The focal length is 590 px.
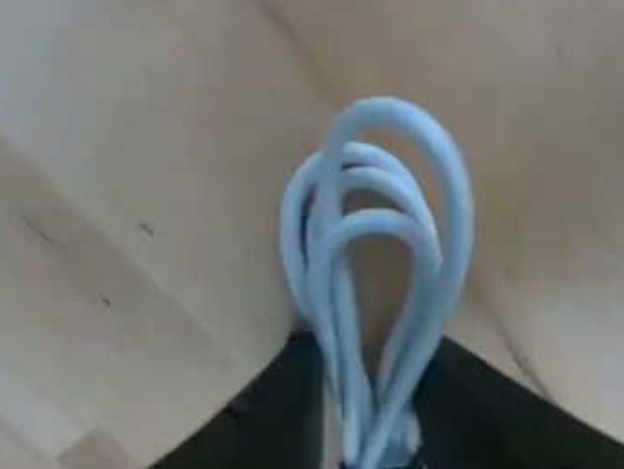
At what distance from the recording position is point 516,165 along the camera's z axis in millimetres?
93

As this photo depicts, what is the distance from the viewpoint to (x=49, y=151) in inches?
3.51

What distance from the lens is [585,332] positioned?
102mm

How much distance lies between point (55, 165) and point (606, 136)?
85 mm

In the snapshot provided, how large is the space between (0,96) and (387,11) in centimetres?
5.7

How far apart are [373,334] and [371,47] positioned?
4.9cm

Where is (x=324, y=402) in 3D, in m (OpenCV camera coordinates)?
(0.002, 0.031, 0.108)

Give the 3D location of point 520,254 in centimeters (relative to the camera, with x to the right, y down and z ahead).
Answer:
(3.5, 0.3, 9.8)

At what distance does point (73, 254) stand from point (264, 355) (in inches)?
1.43

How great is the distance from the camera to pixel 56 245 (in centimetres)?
9.4

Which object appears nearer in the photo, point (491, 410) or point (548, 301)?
point (491, 410)

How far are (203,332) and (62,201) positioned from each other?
0.03 metres

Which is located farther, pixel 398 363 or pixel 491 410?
pixel 398 363

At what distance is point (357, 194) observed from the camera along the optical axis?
98mm

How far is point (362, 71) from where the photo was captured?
0.288 ft

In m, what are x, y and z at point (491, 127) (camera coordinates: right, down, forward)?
(0.027, -0.016, 0.091)

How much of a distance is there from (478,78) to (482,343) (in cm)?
4.6

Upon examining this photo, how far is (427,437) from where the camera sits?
96 mm

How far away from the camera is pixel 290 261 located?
10.0 cm

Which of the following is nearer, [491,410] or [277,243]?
[491,410]

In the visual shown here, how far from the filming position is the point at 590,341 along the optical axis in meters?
0.10
